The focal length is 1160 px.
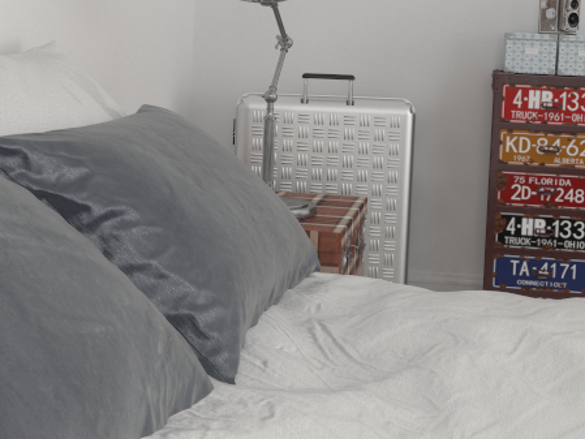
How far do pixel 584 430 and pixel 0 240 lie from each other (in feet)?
2.76

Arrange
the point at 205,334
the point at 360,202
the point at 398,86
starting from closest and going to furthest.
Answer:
the point at 205,334, the point at 360,202, the point at 398,86

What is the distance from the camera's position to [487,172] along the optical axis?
4.03m

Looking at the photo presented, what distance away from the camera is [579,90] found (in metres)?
3.66

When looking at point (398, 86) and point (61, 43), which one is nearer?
point (61, 43)

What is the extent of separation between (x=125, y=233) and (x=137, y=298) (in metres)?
0.30

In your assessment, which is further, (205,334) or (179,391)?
(205,334)

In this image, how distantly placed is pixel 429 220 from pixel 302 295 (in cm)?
201

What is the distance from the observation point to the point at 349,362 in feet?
5.91

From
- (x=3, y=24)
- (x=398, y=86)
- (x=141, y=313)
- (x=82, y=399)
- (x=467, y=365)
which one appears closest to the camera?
(x=82, y=399)

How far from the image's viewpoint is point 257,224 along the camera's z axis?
6.41 ft

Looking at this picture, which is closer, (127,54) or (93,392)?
(93,392)

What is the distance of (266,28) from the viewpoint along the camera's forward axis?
4.07 meters

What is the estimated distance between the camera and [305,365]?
5.74 feet

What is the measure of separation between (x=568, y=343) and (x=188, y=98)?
2.51 m

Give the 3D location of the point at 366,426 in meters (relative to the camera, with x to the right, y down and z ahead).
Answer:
(0.10, 0.26, 1.50)

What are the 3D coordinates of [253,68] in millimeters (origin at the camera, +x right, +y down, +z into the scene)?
(-140, -540, 4103)

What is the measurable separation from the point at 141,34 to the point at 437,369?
6.75 ft

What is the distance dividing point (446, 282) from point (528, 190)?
53 centimetres

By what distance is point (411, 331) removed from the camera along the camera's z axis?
1888 millimetres

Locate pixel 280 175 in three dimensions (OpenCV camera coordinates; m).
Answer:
(-0.04, -0.15, 3.82)

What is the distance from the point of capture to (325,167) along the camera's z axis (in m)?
3.82

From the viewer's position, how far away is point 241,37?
4093 millimetres
